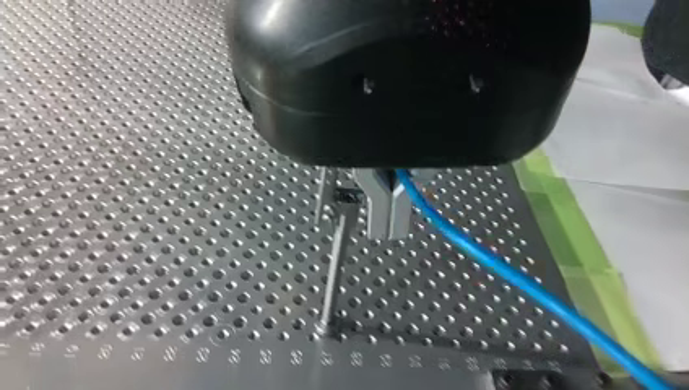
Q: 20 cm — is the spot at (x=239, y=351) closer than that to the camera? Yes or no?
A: no
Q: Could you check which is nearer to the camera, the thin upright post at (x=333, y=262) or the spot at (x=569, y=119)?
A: thin upright post at (x=333, y=262)
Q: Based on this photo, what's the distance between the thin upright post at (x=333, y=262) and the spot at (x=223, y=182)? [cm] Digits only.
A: 18.0
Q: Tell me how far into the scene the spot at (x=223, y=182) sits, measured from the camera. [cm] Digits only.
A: 43.4
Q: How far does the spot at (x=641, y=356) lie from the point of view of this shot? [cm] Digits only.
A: 36.0
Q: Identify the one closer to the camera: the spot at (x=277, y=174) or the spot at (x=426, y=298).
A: spot at (x=426, y=298)
